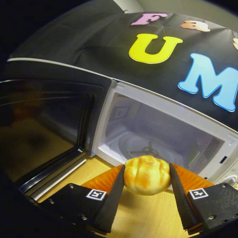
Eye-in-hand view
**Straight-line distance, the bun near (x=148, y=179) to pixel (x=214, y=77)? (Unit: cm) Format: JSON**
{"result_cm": 58.7}

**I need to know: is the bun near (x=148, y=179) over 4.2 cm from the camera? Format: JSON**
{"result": true}

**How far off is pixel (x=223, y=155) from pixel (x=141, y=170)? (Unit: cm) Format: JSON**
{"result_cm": 16.3}

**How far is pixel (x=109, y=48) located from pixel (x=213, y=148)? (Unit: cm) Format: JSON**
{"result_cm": 85.7}

